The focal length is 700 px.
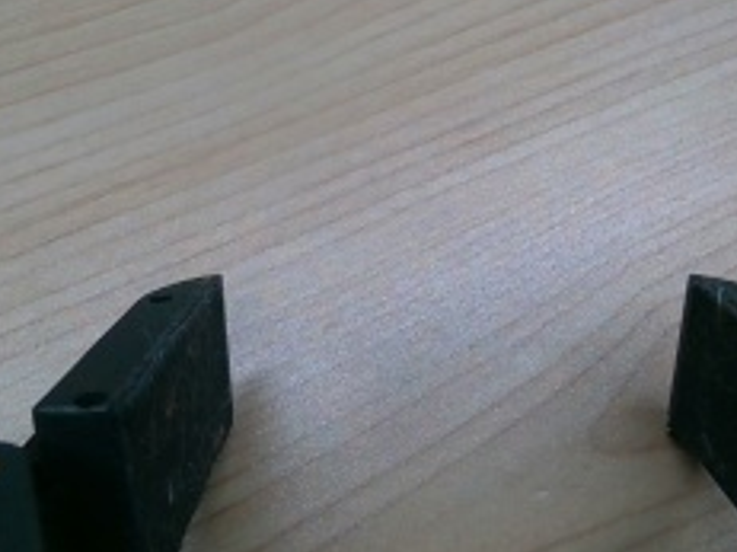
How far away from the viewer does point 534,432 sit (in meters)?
0.105

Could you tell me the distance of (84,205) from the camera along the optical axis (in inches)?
5.05

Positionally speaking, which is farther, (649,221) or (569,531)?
(649,221)

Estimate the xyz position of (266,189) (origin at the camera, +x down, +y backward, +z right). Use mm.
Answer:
(-16, -129, -19)

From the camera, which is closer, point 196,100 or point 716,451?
point 716,451

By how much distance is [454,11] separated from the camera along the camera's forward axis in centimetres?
15.2

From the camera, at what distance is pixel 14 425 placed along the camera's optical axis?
0.353 feet

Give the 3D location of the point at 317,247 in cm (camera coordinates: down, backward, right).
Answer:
(-0.5, -12.3, -0.9)

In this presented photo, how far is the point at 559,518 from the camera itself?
0.322 feet

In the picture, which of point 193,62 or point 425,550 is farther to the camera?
point 193,62

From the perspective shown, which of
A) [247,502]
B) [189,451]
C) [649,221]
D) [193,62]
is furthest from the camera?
[193,62]

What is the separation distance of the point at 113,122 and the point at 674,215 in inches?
4.27

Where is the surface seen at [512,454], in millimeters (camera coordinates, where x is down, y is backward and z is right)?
(27, -103, 22)

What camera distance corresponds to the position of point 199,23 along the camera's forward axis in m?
0.152

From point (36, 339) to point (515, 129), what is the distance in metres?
0.094

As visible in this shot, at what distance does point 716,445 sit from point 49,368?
3.87 inches

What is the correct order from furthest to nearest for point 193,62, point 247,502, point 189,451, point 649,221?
point 193,62
point 649,221
point 247,502
point 189,451

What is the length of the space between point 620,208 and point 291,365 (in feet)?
0.214

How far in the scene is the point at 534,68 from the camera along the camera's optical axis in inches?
5.64

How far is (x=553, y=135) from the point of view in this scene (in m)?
0.134

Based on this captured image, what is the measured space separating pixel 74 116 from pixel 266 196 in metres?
0.045

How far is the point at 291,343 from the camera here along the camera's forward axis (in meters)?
0.114

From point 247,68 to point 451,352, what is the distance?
2.97 inches
